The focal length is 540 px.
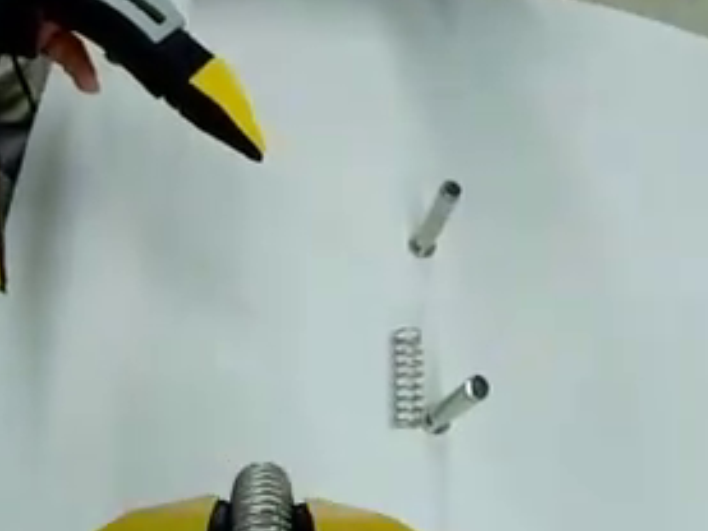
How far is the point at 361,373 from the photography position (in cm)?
28.2

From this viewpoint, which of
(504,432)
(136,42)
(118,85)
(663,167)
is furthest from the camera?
(663,167)

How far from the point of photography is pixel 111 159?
32.4cm

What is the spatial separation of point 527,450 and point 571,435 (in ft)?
0.10

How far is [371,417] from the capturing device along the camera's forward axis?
27.1 centimetres

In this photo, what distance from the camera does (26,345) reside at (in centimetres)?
25.3

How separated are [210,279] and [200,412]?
0.08 metres

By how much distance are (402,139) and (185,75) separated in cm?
19.1

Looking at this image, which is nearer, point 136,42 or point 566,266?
point 136,42

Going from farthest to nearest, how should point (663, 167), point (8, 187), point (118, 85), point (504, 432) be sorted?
point (663, 167), point (118, 85), point (8, 187), point (504, 432)

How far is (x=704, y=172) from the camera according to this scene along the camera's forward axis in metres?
0.43

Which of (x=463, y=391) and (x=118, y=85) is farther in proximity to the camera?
(x=118, y=85)

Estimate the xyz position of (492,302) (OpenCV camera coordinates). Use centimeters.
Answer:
(8.4, 2.2, 31.9)

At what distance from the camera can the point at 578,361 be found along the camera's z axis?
0.31 m

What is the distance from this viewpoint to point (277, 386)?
270 millimetres

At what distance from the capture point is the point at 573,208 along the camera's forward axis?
14.63 inches

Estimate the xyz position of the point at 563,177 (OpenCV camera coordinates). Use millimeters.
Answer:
(160, -65, 385)

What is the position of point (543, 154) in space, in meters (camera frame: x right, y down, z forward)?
(0.147, -0.083, 0.393)

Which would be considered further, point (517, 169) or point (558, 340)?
point (517, 169)

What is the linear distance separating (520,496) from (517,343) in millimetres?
89

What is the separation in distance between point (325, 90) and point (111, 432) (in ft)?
0.91

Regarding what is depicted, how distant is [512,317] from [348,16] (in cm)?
29.3

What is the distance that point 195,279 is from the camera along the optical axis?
0.29 metres
